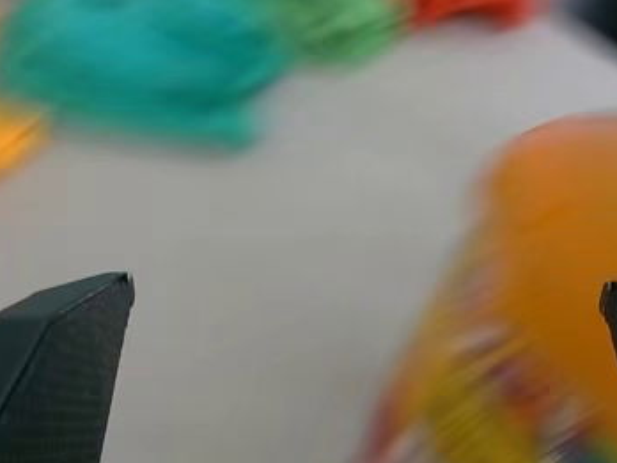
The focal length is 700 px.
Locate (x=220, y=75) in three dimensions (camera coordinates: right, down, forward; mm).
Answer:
(-63, -110, 501)

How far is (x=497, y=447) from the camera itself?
171mm

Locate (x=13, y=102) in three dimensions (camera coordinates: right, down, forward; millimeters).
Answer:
(-182, -80, 434)

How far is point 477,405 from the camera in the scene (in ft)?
0.57

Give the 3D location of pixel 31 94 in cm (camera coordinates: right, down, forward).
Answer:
(-17.7, -8.7, 44.9)

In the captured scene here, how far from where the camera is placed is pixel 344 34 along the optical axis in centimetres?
60.7

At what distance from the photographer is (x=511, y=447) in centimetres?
16.6

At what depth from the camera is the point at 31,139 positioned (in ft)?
1.38

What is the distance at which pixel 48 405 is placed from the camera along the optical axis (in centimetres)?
7.1

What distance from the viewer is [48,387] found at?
0.236 ft

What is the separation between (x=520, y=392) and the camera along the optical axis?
0.16m

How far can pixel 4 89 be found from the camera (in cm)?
43.9
